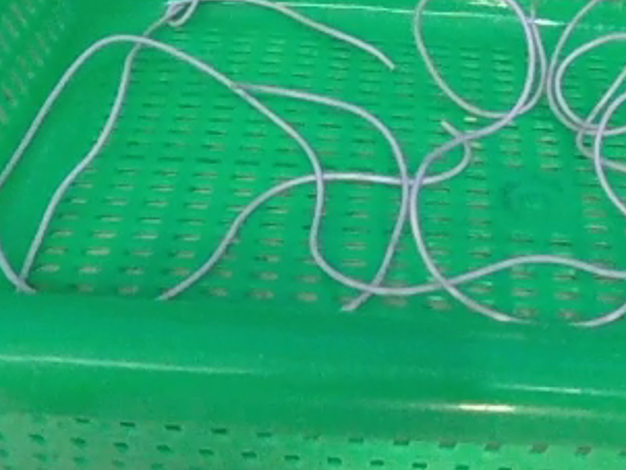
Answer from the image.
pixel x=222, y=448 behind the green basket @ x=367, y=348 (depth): 5 centimeters
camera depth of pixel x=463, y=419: 9 centimeters
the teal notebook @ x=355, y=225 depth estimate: can't see any teal notebook
